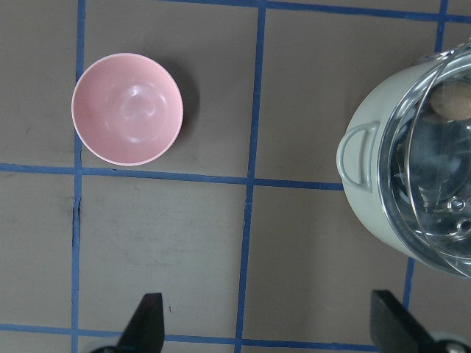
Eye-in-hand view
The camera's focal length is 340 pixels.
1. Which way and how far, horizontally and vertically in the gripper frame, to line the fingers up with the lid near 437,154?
24.1 cm right / 5.9 cm up.
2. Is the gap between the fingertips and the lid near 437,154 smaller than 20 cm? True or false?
False.
